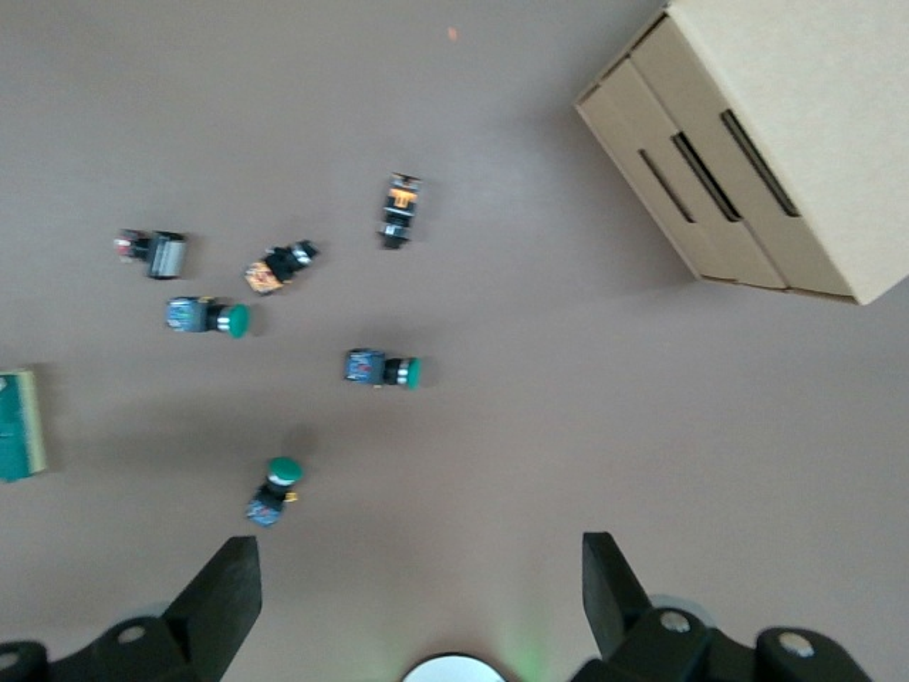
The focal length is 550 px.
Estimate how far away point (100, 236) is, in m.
0.598
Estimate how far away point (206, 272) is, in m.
0.609
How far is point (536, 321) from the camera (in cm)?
63.1
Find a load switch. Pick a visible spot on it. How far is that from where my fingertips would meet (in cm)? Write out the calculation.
Where the fingertips would meet: at (421, 543), depth ≈ 16.4 cm
Load switch: at (17, 424), depth ≈ 60.6 cm
Forward = object depth - fingertip depth = 60.6 - 16.4 = 44.2 cm
Right of the fingertips ≈ -47.9 cm
Down from the fingertips ≈ 3.0 cm
Straight-line distance = sqrt(forward^2 + right^2 + down^2) = sqrt(44.2^2 + (-47.9)^2 + 3.0^2) = 65.2 cm
